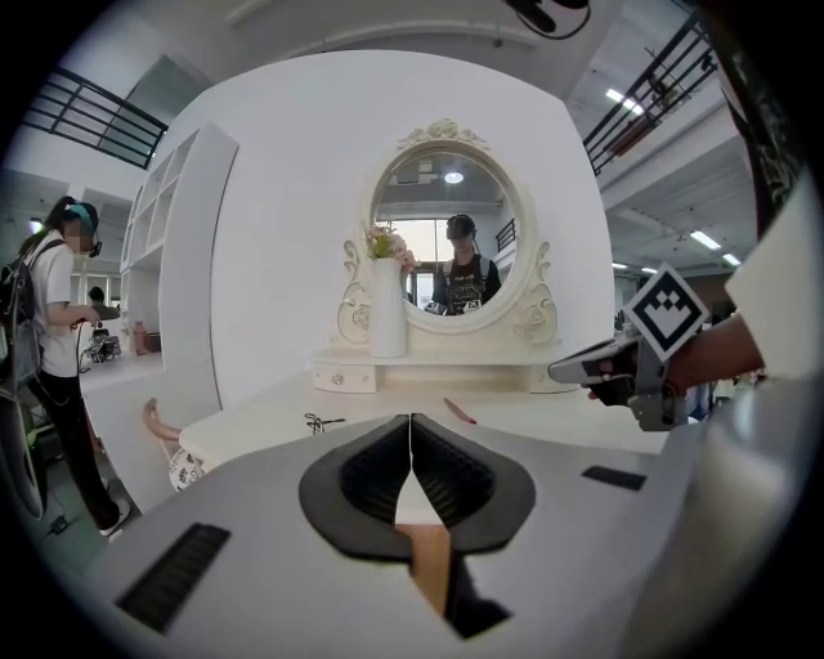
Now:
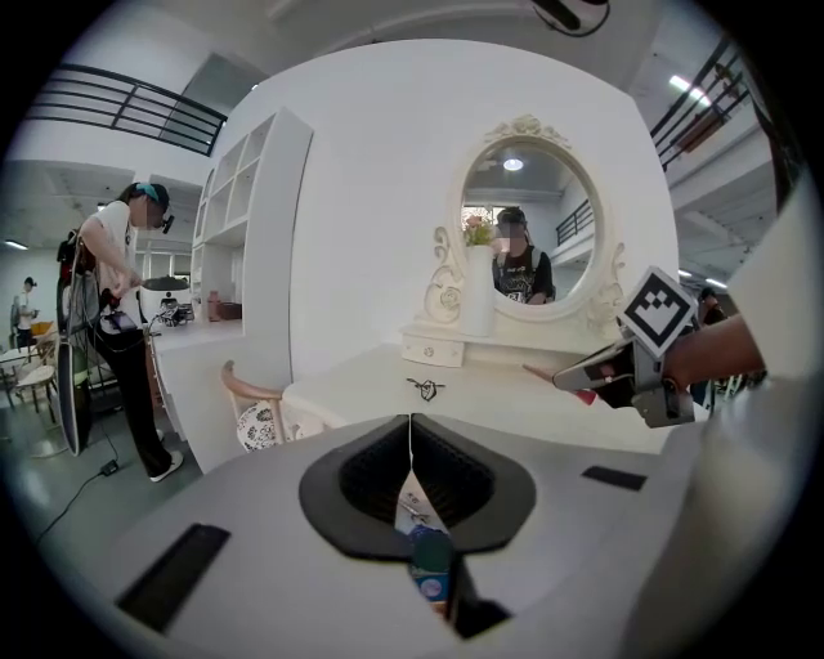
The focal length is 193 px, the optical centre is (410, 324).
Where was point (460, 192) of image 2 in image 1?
[369, 203]
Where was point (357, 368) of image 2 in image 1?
[259, 404]
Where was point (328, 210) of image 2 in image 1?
[245, 229]
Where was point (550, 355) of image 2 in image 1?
[473, 370]
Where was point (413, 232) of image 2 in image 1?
[324, 248]
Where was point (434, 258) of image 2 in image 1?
[345, 274]
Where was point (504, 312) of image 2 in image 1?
[420, 326]
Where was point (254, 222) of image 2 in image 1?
[170, 246]
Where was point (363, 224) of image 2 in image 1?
[276, 243]
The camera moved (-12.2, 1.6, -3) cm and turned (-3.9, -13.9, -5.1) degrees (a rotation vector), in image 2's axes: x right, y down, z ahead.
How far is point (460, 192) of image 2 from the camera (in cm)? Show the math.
In image 1: (369, 203)
Lens distortion: too large to triangulate
Depth ≈ 54.0 cm
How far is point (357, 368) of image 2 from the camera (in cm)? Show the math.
In image 1: (259, 404)
Lens distortion: too large to triangulate
Depth ≈ 46.0 cm
